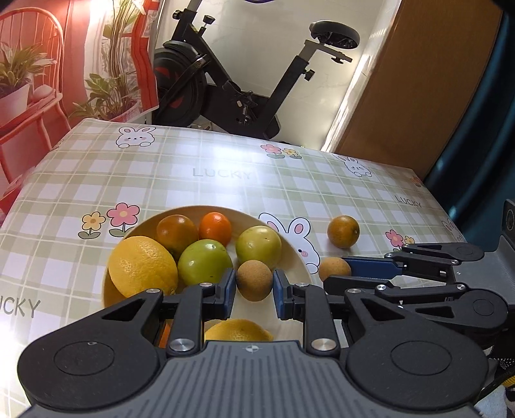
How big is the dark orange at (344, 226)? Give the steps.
Physical span ≈ 4.3 cm
Edge pixels: (340, 248), (347, 215)
Span in pixels = sqrt((347 - 340)^2 + (248 - 215)^2) = 34 px
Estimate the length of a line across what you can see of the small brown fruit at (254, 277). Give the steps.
Physical span ≈ 2.6 cm
Edge pixels: (254, 260), (254, 301)
Span in pixels = 301 - 260 = 41 px
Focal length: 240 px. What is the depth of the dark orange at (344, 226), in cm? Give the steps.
Distance from the camera = focal length * physical span / span in pixels = 240 * 4.3 / 34 = 30.4 cm
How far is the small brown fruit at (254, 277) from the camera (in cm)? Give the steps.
Distance from the camera = focal length * physical span / span in pixels = 240 * 2.6 / 41 = 15.2 cm
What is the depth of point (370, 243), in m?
0.330
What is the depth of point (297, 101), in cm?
115.2
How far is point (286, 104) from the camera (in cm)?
118.3
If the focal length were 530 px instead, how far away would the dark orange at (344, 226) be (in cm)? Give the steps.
Distance from the camera = focal length * physical span / span in pixels = 530 * 4.3 / 34 = 67.0 cm
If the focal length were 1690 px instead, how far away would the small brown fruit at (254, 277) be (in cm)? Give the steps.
Distance from the camera = focal length * physical span / span in pixels = 1690 * 2.6 / 41 = 107.2 cm
